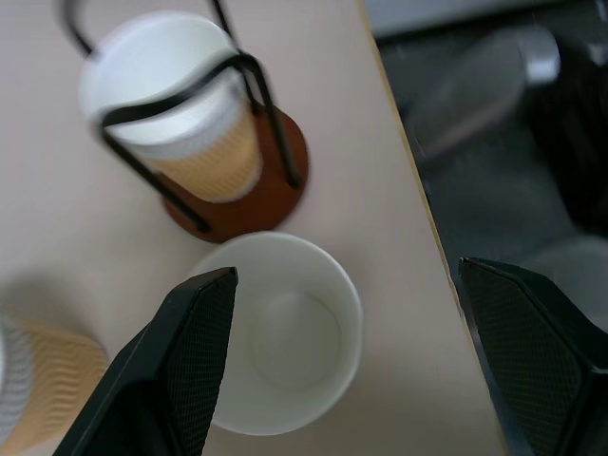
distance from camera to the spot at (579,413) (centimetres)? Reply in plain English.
The depth of the spot at (579,413) is 6.0 cm.
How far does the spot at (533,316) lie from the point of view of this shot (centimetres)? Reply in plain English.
Measured from the camera, the spot at (533,316) is 7.2 cm away.
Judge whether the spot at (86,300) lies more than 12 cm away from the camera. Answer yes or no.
yes
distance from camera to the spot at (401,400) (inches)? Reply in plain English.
In this image, the depth of the spot at (401,400) is roughly 7.8 in.
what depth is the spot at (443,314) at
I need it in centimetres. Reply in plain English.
Seen from the camera, the spot at (443,314) lies at a depth of 20.8 cm.
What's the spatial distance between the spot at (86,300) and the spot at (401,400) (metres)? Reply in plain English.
The spot at (86,300) and the spot at (401,400) are 0.192 m apart.
